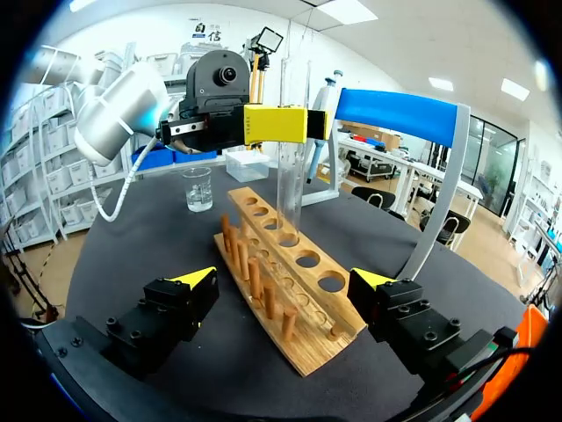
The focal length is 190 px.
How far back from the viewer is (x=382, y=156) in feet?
5.270

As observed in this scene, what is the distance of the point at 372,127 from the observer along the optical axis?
126.32 inches

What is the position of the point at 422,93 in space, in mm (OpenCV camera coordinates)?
(4172, -3364, 3642)

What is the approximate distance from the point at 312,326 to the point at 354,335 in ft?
0.244

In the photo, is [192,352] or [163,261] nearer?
[192,352]

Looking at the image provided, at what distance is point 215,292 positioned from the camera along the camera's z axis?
0.095m

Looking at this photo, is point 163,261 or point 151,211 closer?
point 163,261

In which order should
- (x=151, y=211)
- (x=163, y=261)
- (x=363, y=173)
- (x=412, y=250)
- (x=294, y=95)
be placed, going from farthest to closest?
1. (x=363, y=173)
2. (x=151, y=211)
3. (x=412, y=250)
4. (x=163, y=261)
5. (x=294, y=95)

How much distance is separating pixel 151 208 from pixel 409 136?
6.287 metres

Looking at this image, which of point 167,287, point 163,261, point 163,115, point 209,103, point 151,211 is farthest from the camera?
point 151,211

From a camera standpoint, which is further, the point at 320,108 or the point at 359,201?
the point at 359,201

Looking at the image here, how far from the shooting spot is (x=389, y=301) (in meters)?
0.059

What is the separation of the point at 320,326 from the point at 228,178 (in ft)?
1.631

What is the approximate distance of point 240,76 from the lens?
0.163m

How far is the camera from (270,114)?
101mm

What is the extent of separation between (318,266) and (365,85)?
169.92 inches

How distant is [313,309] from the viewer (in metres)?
0.178

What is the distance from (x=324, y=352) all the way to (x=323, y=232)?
0.228 m

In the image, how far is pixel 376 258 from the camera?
0.912ft

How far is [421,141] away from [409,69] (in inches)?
95.60

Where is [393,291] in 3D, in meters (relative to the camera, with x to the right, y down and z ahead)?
(0.046, 0.037, 0.063)

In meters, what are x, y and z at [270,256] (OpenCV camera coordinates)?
(-0.020, 0.072, 0.255)

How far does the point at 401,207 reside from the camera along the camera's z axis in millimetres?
1615
